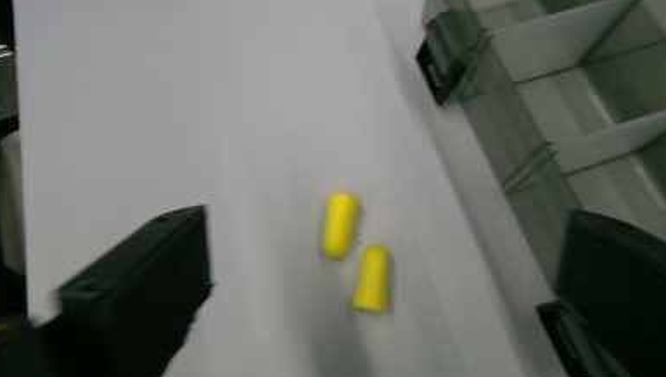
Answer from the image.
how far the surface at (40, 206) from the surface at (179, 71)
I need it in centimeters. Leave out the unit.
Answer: 8.6
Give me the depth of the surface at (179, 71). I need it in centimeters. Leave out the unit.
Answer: 18.7
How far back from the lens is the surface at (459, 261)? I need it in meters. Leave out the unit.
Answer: 0.148
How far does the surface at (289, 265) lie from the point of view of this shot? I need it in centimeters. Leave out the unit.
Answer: 15.1
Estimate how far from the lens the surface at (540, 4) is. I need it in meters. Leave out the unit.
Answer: 0.186
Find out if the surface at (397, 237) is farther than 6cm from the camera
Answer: yep
